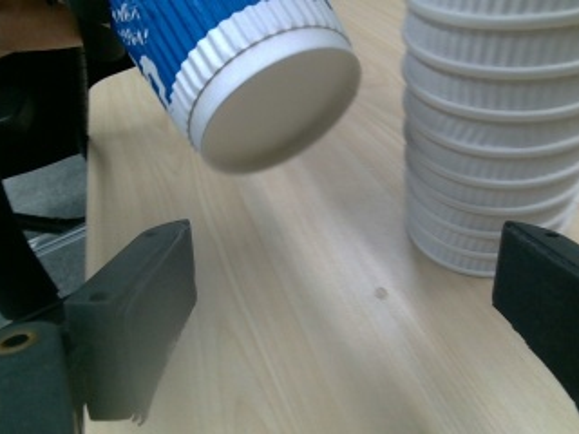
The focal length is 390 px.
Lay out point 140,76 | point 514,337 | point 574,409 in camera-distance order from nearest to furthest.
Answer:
point 574,409
point 514,337
point 140,76

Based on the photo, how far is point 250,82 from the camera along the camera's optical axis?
10.5 cm

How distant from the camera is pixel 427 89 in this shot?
0.138 meters

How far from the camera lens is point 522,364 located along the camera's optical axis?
15.5 cm

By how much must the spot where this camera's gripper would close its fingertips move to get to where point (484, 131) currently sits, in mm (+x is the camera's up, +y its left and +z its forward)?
(36, -52, 19)

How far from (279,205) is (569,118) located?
16.5cm

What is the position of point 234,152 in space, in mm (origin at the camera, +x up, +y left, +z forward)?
(20, 17, 123)

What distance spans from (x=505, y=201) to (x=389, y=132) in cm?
13.9

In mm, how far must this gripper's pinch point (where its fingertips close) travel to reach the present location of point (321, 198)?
138

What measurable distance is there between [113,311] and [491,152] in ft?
0.414

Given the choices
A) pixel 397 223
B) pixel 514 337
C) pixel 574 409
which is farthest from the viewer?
pixel 397 223

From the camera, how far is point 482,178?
0.144 meters

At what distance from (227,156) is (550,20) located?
0.319ft

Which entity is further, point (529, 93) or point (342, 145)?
point (342, 145)

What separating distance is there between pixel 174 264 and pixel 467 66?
0.103m

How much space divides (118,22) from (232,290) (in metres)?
0.138

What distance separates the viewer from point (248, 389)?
176 millimetres

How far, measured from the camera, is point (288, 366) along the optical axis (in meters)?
0.178

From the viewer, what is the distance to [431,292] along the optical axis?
18.6cm

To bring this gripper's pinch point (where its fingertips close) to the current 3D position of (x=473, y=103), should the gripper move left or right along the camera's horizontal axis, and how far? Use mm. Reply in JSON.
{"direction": "right", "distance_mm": 46}

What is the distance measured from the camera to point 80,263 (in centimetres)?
113.3

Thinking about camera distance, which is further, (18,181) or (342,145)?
(18,181)

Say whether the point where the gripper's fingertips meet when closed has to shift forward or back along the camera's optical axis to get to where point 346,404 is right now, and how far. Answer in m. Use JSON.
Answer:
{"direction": "forward", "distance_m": 0.050}

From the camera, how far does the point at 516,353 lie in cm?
15.8

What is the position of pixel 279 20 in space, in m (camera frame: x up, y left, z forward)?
(0.053, 0.003, 0.105)

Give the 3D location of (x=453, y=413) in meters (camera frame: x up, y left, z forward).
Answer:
(-0.077, -0.064, 0.149)

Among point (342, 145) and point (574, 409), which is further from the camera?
point (342, 145)
